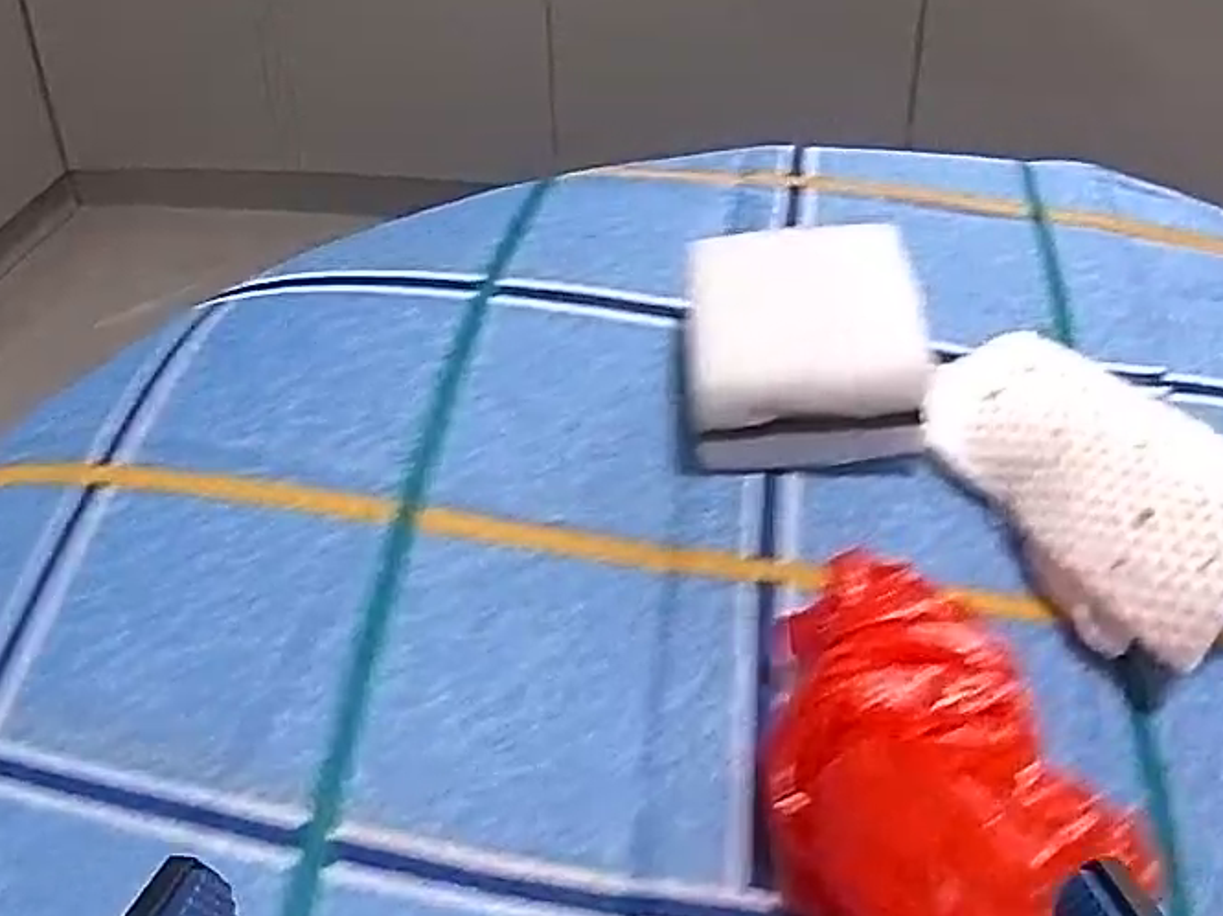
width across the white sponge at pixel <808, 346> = 54 millimetres
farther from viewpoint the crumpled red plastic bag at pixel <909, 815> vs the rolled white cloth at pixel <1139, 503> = The rolled white cloth
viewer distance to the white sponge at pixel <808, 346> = 244 millimetres
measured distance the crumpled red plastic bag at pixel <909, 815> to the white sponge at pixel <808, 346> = 119 millimetres
